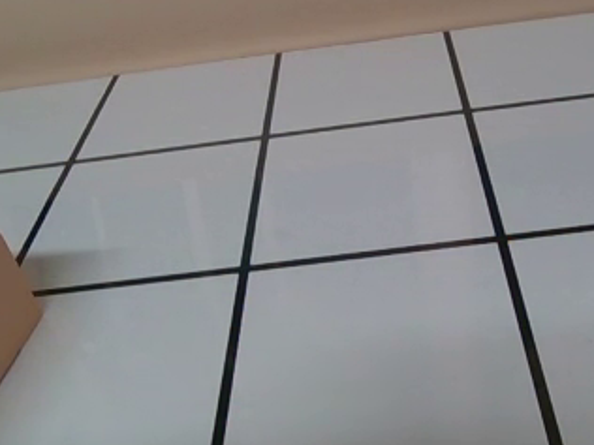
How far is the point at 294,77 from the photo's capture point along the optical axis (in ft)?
1.379

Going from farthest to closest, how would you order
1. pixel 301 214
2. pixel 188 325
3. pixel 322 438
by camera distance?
pixel 301 214 → pixel 188 325 → pixel 322 438

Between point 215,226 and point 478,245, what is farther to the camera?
point 215,226

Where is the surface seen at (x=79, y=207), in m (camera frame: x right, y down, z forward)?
(-0.098, -0.007, 0.352)

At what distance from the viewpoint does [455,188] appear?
0.309 meters

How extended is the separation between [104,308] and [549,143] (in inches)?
7.88

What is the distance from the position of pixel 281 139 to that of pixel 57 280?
0.124 m

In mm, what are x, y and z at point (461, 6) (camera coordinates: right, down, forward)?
(103, -134, 459)

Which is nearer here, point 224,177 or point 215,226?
point 215,226

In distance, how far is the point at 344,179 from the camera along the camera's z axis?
0.330m

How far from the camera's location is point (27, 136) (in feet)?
1.379

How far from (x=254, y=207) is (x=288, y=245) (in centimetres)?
3.3

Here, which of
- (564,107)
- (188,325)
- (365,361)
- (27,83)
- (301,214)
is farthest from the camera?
(27,83)

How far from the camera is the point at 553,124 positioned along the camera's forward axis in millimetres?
334

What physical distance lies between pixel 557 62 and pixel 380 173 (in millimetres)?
128

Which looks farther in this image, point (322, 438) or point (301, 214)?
point (301, 214)

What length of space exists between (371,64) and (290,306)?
0.194 m

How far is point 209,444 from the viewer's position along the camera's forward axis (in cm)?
22.8

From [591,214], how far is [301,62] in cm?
21.0

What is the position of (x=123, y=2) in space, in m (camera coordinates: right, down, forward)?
(-0.106, -0.135, 0.475)

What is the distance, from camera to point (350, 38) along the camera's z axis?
18.59 inches

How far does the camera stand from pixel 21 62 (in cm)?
50.0

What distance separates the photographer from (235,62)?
450 mm
